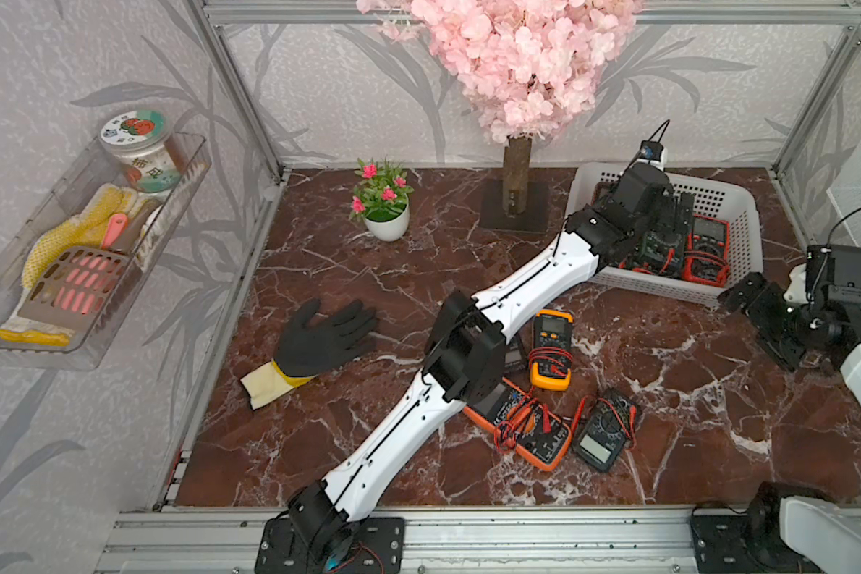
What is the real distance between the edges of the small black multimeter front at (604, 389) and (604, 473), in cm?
11.9
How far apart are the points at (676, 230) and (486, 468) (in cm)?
48.0
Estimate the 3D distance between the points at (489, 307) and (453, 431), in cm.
32.5
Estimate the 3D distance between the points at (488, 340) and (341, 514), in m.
0.283
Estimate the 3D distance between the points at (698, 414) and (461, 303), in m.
0.484
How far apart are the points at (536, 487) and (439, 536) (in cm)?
15.6
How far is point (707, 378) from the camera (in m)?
0.919
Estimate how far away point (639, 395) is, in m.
0.898
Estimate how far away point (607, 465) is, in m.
0.802
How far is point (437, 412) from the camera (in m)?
0.659
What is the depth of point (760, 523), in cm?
67.5
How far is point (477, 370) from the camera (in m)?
0.636
